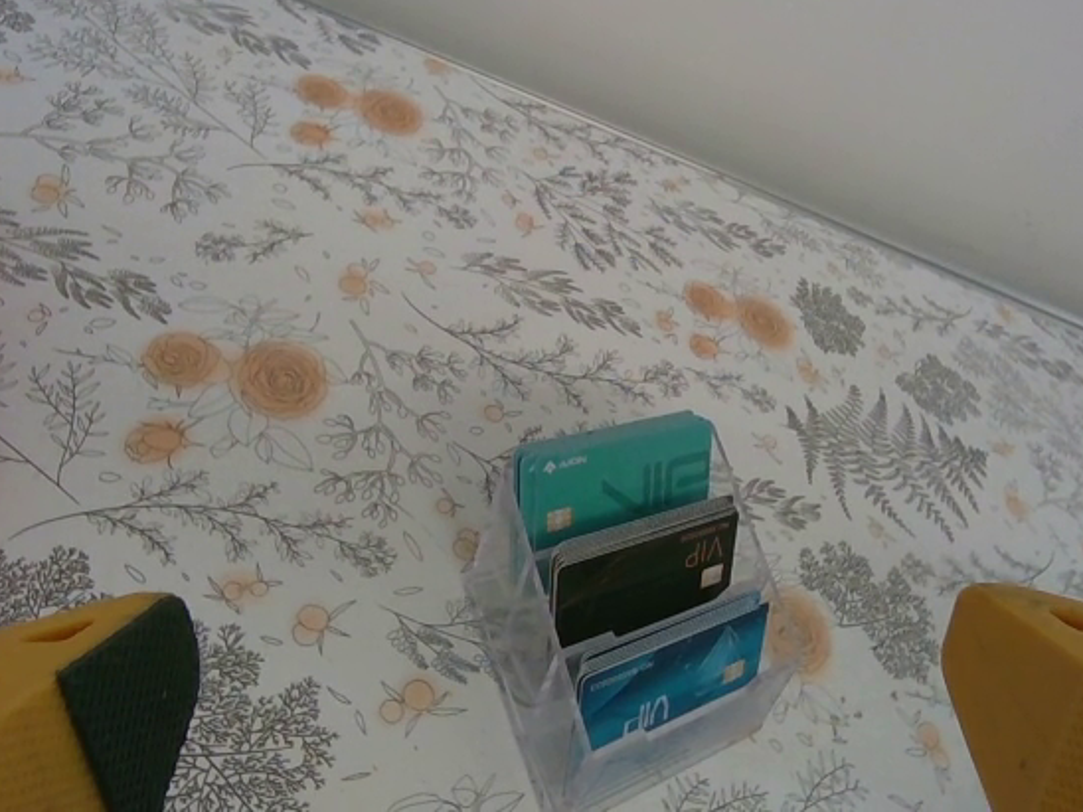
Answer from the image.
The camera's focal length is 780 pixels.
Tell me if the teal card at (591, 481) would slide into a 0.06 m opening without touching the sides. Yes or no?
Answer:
yes
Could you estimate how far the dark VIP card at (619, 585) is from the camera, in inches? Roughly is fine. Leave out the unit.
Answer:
11
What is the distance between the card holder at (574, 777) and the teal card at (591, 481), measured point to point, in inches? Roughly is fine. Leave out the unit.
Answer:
4
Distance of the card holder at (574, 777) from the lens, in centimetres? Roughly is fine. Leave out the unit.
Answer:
26
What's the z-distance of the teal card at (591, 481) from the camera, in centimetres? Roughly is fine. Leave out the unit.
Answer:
29
